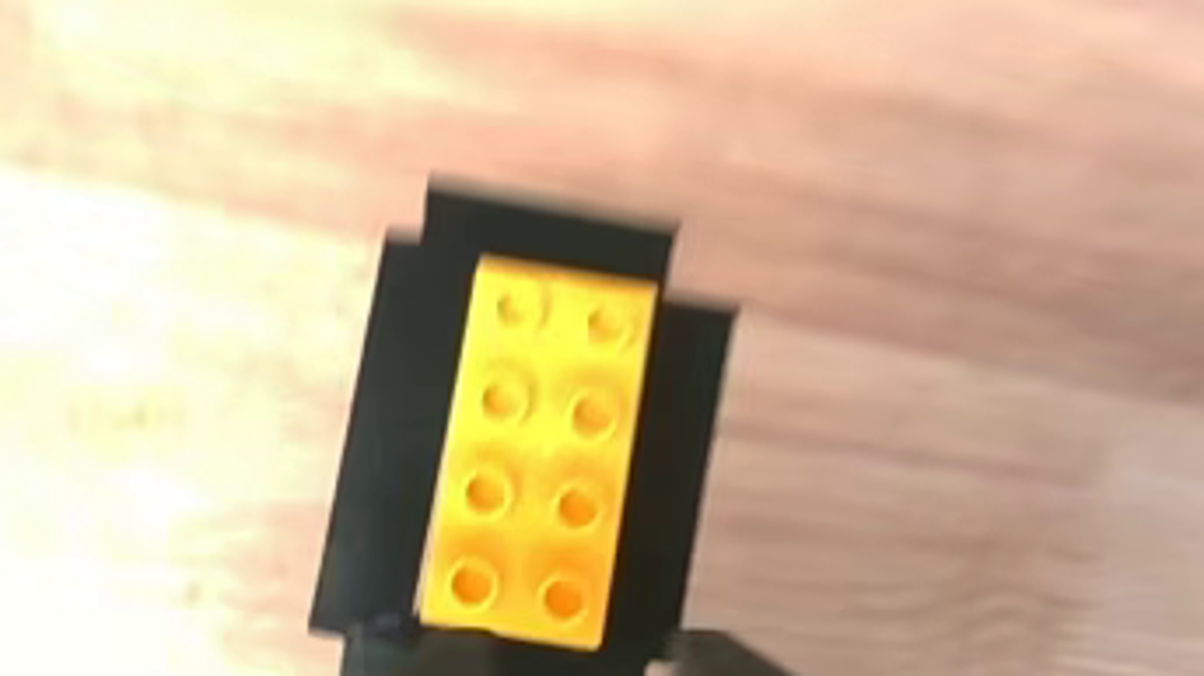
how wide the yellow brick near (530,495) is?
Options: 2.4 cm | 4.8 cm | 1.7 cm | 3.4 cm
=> 3.4 cm
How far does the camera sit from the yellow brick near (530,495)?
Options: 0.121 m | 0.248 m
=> 0.248 m
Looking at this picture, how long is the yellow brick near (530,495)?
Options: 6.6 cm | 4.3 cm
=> 6.6 cm
